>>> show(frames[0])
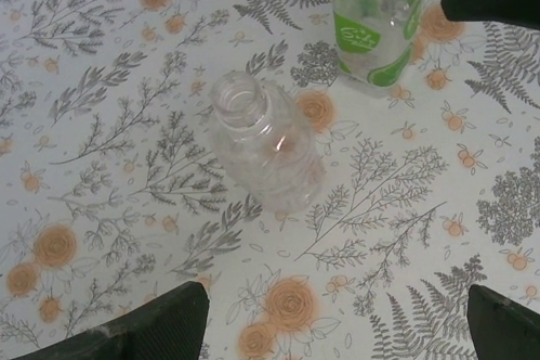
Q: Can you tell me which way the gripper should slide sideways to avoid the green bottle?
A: Left
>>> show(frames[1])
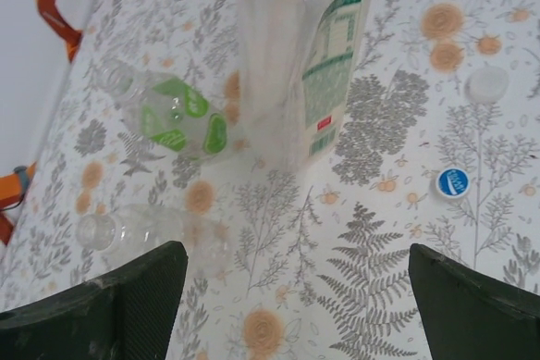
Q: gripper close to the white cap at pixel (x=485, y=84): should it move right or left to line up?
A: Right
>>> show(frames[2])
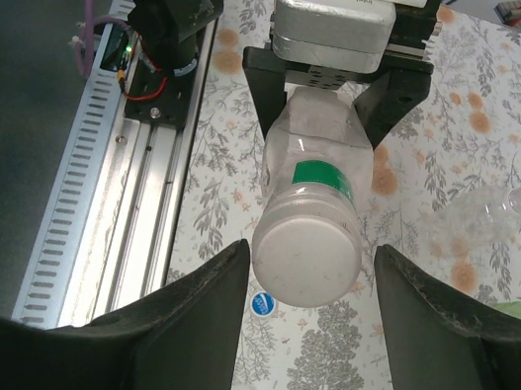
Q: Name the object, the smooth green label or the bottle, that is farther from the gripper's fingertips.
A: The bottle
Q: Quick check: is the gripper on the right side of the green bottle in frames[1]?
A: Yes
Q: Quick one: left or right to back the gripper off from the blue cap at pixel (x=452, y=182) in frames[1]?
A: Left
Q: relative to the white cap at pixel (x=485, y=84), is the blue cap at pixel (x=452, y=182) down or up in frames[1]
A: Down
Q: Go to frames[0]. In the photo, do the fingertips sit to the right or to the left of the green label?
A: Left
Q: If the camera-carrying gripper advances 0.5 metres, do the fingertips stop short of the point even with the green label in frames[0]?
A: No
